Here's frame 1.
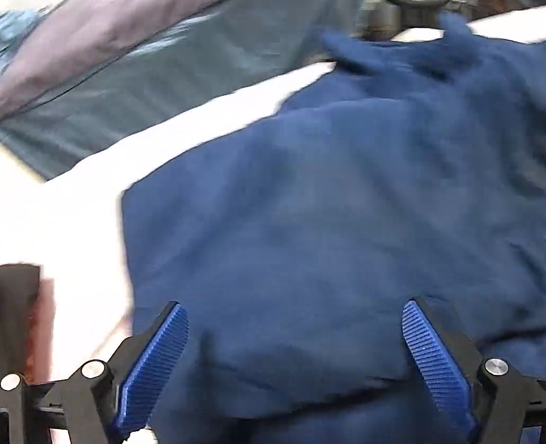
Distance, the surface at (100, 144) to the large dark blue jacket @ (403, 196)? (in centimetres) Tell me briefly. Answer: Somewhere around 121.0 cm.
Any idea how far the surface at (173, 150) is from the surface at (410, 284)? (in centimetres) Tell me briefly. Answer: approx 29.0 cm
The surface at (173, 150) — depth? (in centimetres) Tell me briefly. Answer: 35.4 cm.
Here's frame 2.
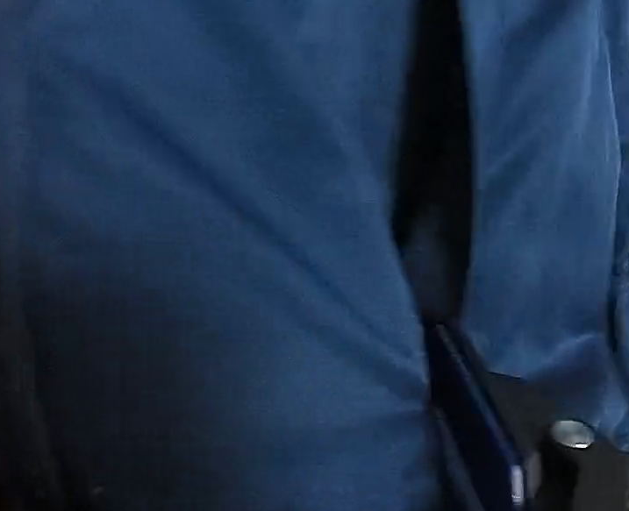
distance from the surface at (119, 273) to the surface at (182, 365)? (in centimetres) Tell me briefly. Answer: About 2.0 cm apart.
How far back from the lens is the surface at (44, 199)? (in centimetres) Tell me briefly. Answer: Around 9.1 cm.
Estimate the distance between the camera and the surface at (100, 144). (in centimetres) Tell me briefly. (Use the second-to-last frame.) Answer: Maybe 110.1 cm.
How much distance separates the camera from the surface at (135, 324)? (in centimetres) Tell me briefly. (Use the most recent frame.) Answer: 9.2 cm.
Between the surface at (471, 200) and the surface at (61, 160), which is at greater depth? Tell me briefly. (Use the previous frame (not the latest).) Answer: The surface at (61, 160), by depth.
